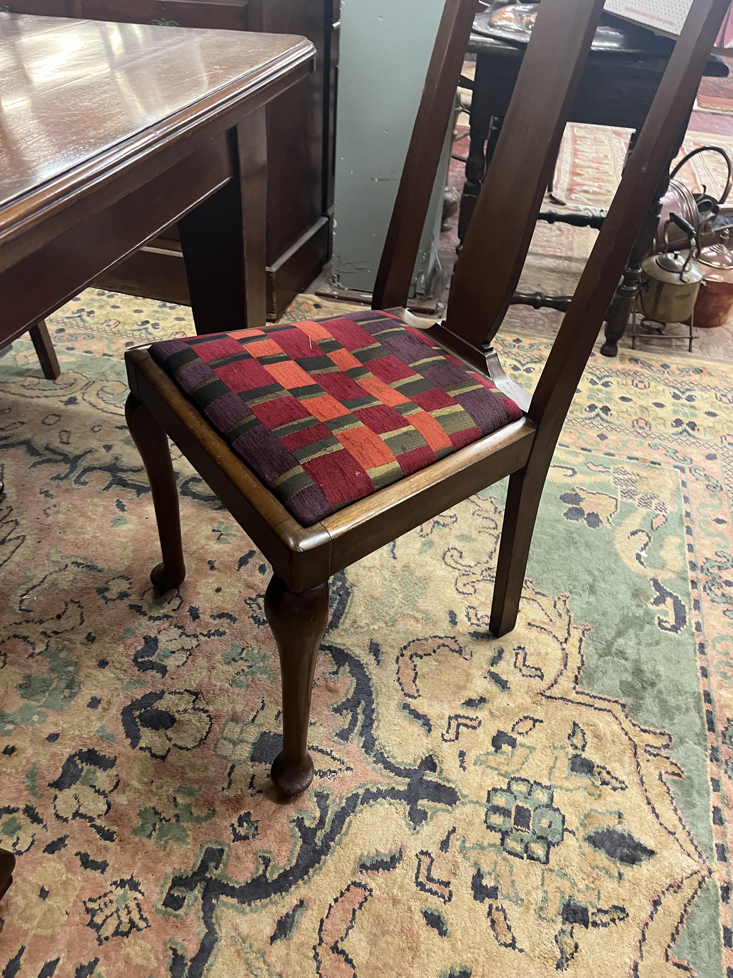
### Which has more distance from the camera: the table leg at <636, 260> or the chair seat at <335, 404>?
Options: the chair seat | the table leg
the table leg

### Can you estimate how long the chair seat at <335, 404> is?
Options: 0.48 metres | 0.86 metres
0.48 metres

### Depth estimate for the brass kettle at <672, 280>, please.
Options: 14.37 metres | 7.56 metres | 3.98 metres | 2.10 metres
2.10 metres

